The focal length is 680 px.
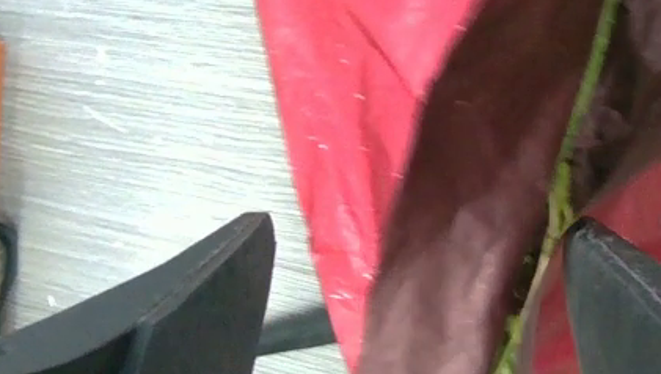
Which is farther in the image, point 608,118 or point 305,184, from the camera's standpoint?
point 305,184

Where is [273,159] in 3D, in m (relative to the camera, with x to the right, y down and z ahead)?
(-0.030, -0.016, 0.395)

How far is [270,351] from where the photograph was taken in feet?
1.343

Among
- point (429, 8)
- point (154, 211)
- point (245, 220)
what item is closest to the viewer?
point (245, 220)

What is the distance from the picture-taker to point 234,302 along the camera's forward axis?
0.406ft

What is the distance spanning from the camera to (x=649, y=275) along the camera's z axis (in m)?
0.098

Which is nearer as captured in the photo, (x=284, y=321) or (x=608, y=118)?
(x=608, y=118)

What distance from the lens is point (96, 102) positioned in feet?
1.470

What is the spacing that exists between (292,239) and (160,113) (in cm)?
11.4

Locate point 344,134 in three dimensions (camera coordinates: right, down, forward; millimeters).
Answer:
(8, -25, 318)

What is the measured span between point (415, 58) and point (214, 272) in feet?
0.607

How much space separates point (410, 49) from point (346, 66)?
40 millimetres

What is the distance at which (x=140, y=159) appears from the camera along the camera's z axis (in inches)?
17.22

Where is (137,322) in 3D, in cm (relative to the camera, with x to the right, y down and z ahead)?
(-2.4, 1.7, 9.0)

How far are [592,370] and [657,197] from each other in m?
0.187

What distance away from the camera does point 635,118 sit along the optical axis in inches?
11.39

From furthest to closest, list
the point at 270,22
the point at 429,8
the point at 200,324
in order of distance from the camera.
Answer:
1. the point at 270,22
2. the point at 429,8
3. the point at 200,324

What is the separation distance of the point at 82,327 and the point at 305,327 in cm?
31.4

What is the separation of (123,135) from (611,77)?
29.5 cm

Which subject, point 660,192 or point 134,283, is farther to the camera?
point 660,192

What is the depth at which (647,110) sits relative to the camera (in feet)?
0.942

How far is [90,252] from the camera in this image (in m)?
0.463

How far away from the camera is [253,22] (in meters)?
0.392
